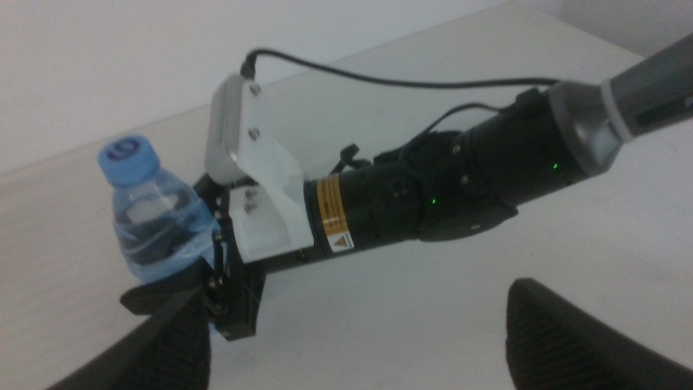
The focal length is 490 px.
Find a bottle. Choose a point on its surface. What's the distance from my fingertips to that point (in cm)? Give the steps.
Where the fingertips would meet: at (367, 315), depth ≈ 11.9 cm
Bottle: at (165, 223), depth ≈ 29.4 cm
Ahead = object depth - fingertip depth = 29.4 - 11.9 = 17.5 cm
Right of the fingertips ≈ -11.5 cm
Down from the fingertips ≈ -1.3 cm
Distance = √(ahead² + right² + down²) = √(17.5² + (-11.5)² + (-1.3)²) = 21.0 cm
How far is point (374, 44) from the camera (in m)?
0.721
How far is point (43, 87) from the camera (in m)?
0.514
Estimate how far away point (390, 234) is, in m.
0.313
